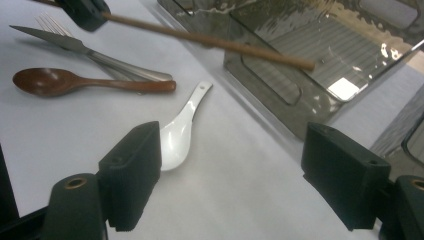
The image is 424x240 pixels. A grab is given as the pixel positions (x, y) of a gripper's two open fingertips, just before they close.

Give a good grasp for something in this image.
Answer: [[97, 96], [102, 76]]

